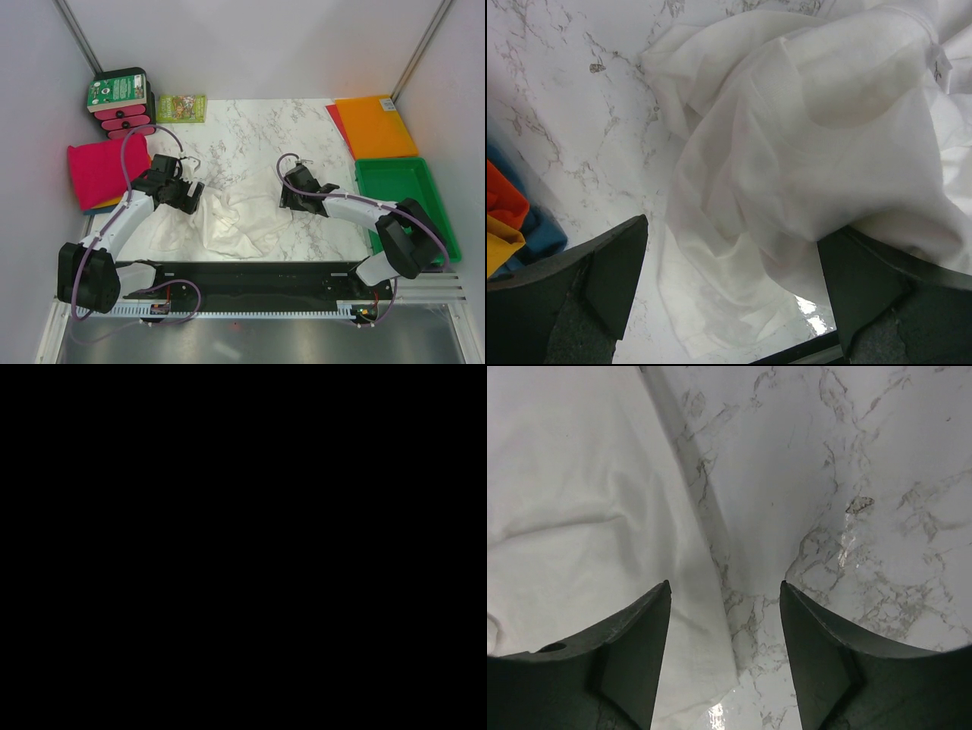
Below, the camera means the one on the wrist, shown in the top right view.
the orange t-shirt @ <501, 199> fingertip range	157 mm
